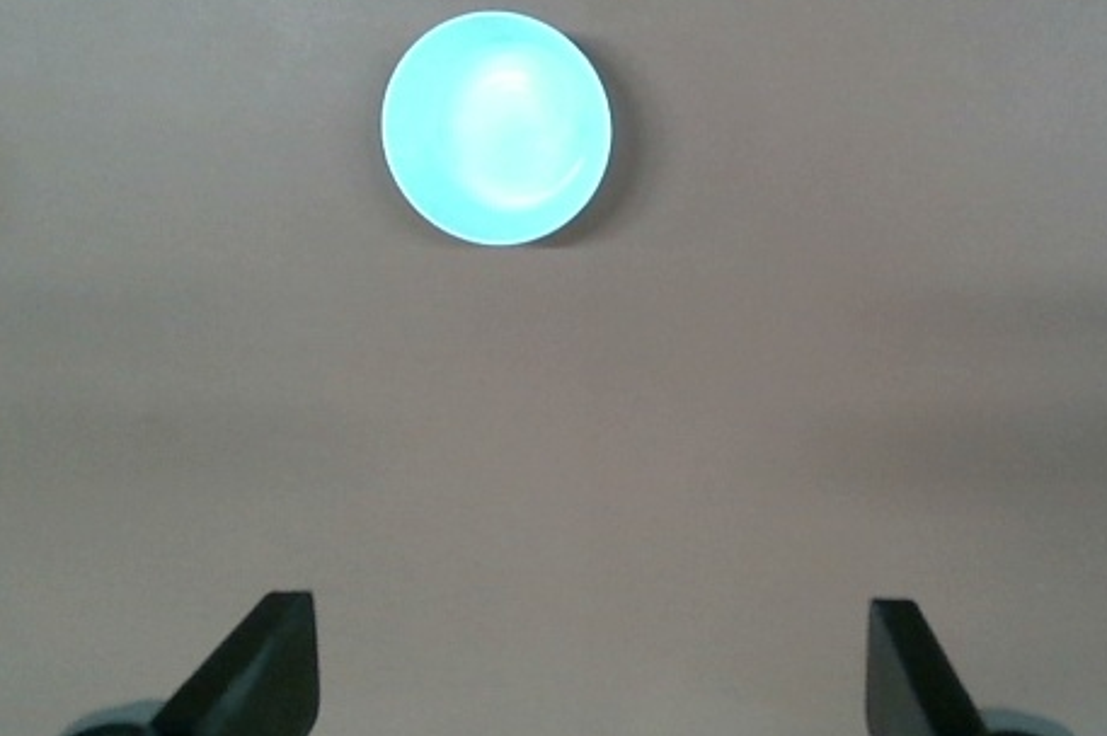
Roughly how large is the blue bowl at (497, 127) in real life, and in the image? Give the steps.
True size ≈ 12.0 cm
Opposite edges: (414, 46), (577, 209)
Size in the image = √((577 − 414)² + (209 − 46)²) = 231 px
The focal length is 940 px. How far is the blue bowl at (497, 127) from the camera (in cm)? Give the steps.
Depth = focal length × true size / size in the image = 940 × 12.0 / 231 = 48.8 cm
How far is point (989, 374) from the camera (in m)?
0.533
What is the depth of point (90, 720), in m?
0.601
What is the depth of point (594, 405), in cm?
54.9
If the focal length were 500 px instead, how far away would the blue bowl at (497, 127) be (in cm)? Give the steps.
Depth = focal length × true size / size in the image = 500 × 12.0 / 231 = 26.0 cm
